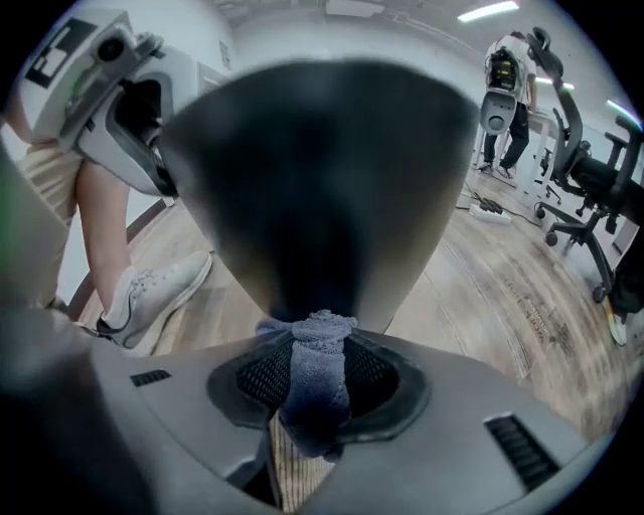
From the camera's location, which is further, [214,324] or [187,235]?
[187,235]

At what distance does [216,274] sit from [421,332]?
429mm

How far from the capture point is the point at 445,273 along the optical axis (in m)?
0.26

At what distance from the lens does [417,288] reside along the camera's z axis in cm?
25.0

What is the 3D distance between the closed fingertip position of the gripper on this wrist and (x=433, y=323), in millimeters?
217

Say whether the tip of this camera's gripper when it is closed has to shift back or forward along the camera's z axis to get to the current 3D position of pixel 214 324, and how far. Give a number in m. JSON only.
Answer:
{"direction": "forward", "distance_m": 0.127}

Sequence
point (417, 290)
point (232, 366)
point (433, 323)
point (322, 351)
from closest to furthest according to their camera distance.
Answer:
point (232, 366) → point (322, 351) → point (433, 323) → point (417, 290)

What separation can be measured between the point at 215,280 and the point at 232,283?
2.14 inches

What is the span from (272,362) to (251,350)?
0.048 ft

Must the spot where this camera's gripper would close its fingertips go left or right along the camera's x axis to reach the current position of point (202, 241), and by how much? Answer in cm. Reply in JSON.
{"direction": "left", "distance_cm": 37.3}

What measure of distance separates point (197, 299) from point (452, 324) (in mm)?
492

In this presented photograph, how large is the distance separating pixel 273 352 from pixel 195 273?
0.34m

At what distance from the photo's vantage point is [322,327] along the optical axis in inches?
3.81

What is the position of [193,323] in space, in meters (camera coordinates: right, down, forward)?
(-0.246, 0.133, 0.234)

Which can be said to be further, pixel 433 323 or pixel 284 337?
pixel 433 323

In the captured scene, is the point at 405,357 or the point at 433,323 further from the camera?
the point at 433,323

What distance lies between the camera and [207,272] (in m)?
0.32

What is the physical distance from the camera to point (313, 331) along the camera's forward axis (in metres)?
0.10

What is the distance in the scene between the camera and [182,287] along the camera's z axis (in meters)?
0.26

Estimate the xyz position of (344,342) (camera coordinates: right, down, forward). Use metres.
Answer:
(0.017, 0.057, 0.092)

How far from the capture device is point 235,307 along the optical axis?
10.16 inches

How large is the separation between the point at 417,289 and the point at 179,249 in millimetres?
682

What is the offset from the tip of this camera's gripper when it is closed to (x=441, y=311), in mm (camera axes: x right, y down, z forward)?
(214, 42, 104)

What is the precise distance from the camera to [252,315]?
0.805 ft

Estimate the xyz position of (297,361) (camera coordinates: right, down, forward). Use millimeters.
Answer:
(-15, 70, 88)

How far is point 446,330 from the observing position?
0.19 meters

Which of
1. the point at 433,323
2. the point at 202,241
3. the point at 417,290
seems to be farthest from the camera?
the point at 202,241
